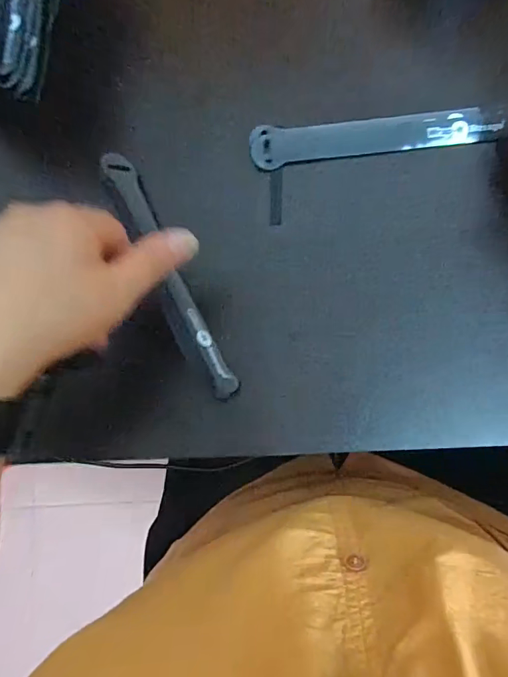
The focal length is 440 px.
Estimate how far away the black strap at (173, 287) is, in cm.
32.5
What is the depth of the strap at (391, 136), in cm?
34.1
